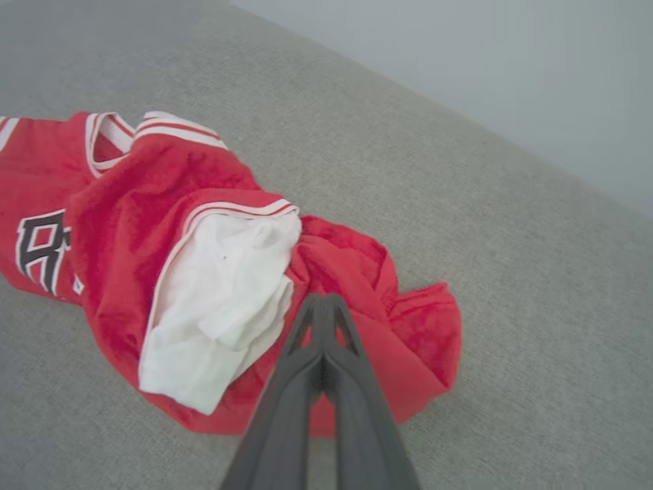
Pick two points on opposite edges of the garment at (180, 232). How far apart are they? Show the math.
Real span ≈ 14.5 cm
Opposite edges: (102, 351), (232, 154)
Span in pixels = sqrt((232 - 102)^2 + (351 - 154)^2) = 236 px
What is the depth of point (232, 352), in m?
0.157
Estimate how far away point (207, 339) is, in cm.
15.8
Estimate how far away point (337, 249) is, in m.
0.182
